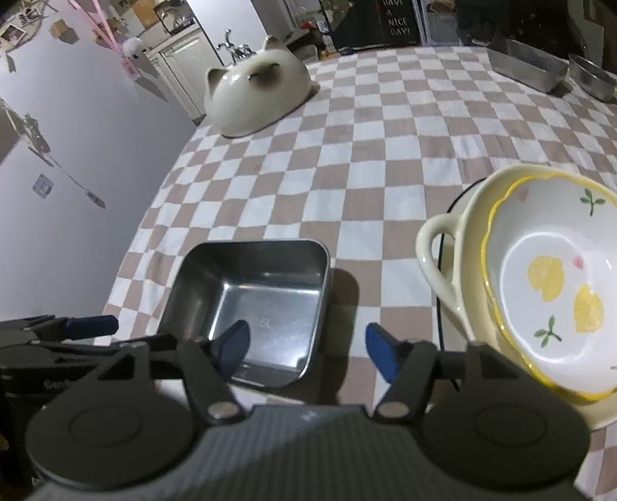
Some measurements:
the square steel tray @ (x=250, y=296) range from camera	25 cm
the large cat-shaped ceramic bowl @ (x=257, y=92) camera distance	35 cm
camera distance difference the lemon-print bowl @ (x=555, y=285) vs pixel (x=252, y=447)	9 cm
pixel (x=327, y=51) depth (from camera)	173 cm
